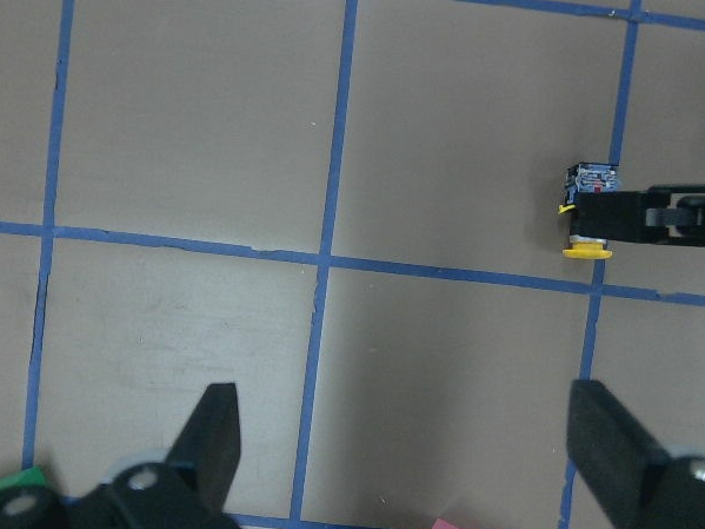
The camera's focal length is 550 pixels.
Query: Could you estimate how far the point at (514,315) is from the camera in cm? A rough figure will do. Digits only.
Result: 48
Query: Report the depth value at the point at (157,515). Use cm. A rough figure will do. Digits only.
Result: 9
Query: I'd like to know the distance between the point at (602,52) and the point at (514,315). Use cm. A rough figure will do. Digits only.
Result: 24
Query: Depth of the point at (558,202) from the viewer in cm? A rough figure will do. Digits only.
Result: 47
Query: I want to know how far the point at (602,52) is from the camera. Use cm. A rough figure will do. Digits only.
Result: 46
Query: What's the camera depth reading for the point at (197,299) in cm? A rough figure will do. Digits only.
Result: 48
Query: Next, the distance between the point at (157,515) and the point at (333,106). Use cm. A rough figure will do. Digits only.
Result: 42
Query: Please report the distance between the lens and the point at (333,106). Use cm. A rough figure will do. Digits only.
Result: 47
